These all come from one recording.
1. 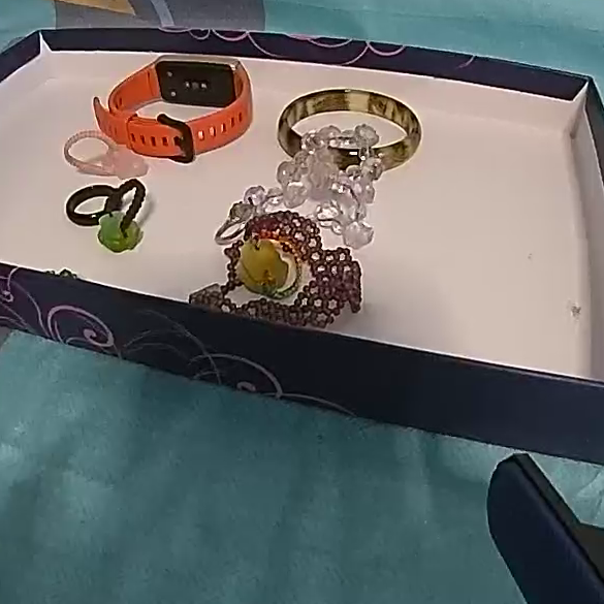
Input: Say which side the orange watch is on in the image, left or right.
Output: left
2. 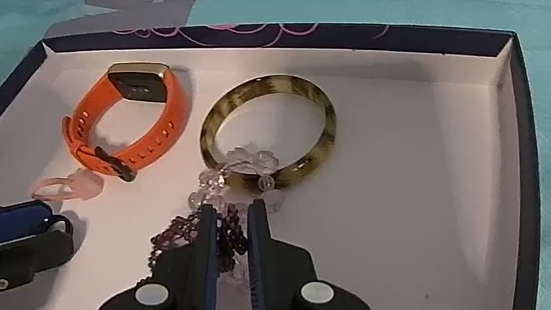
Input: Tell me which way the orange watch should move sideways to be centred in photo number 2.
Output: right
